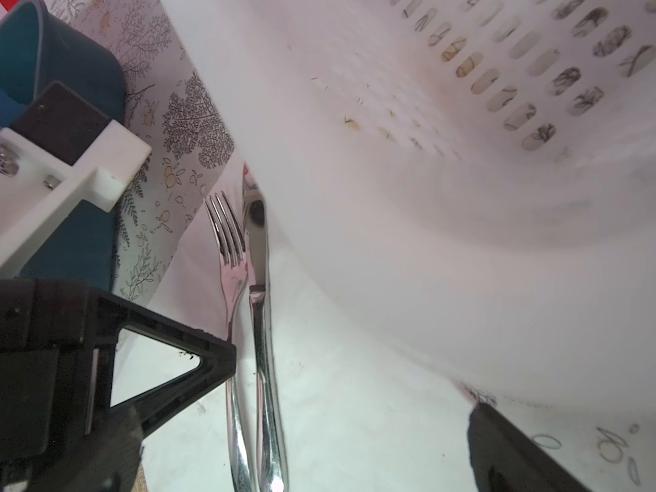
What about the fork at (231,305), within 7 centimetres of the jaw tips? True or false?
False.

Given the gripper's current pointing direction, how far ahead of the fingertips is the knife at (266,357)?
In the gripper's forward direction, the gap from the tips to the knife at (266,357) measures 7.0 centimetres.

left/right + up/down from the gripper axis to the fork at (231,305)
To center the fork at (231,305) on the tool axis, the gripper moves 4.1 centimetres left and 3.6 centimetres down.

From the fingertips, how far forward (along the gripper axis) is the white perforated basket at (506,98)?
Measured along the approach axis, the fingertips are short of the white perforated basket at (506,98) by 7.3 centimetres.

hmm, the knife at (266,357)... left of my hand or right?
To line up with the knife at (266,357), the gripper must shift left.

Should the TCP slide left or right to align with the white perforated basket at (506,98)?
Horizontally, the white perforated basket at (506,98) is offset from the gripper to the right.

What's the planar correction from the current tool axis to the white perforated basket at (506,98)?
Aligning the claw with the white perforated basket at (506,98) in the gripper's own frame takes 7.8 centimetres right and 7.3 centimetres up.

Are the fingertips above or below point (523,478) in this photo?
In the photo, the fingertips are above point (523,478).

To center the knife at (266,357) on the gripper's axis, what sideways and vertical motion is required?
To center the knife at (266,357) on the tool axis, the gripper moves 1.9 centimetres left and 4.7 centimetres down.

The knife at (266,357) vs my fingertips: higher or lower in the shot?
In the shot, the knife at (266,357) appears higher than the fingertips.

